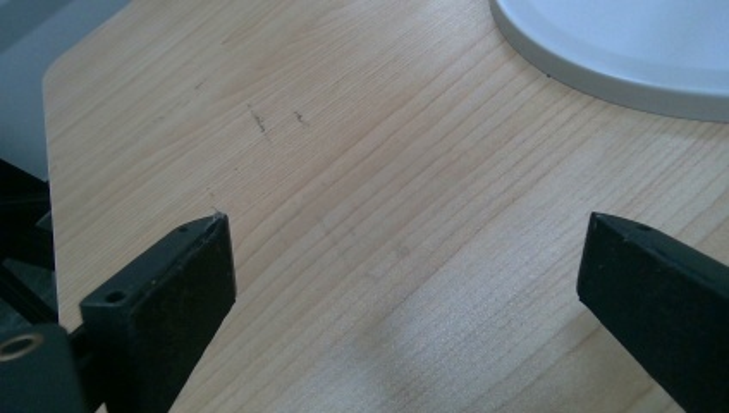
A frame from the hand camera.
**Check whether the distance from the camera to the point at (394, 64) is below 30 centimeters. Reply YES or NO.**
YES

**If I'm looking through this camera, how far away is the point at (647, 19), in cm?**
15 centimeters, roughly.

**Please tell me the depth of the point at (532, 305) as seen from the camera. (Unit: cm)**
13 centimeters.

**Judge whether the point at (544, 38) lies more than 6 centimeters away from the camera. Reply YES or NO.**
YES

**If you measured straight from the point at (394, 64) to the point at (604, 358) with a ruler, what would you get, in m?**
Just about 0.16 meters.

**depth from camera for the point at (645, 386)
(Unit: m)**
0.11 meters or so.

